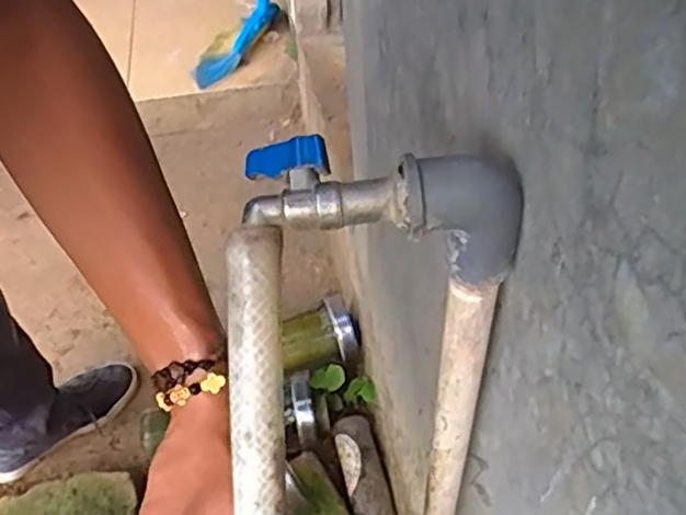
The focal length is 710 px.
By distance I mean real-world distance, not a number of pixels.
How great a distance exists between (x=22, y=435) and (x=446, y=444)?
80.6cm

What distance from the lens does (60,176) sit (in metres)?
0.354

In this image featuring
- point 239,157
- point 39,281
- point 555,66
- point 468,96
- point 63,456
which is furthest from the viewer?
point 239,157

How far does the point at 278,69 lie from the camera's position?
168.1 centimetres

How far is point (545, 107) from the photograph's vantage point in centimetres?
23.7

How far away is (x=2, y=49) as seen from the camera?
34.2cm

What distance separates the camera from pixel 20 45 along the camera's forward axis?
1.113 ft

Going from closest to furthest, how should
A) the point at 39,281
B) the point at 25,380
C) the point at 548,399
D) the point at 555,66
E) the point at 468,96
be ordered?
the point at 555,66
the point at 548,399
the point at 468,96
the point at 25,380
the point at 39,281

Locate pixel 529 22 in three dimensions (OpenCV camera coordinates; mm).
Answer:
(64, -81, 243)

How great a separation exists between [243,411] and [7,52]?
0.720 feet

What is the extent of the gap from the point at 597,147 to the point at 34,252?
1.437m

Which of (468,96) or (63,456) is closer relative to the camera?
(468,96)

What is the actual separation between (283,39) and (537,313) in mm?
1582

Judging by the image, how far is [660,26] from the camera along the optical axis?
6.42 inches

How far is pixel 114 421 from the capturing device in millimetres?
1157

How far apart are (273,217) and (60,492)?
0.931 m

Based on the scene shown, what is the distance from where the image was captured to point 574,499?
26.9 centimetres

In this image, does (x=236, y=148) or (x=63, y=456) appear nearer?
(x=63, y=456)

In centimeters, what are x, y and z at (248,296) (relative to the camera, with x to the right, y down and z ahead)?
(-3.4, 1.4, 25.5)

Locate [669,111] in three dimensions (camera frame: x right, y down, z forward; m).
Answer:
(0.076, -0.034, 0.165)

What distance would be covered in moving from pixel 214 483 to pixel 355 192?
17.2 cm

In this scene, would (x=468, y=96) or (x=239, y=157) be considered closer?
(x=468, y=96)

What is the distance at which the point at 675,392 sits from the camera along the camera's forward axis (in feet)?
0.591
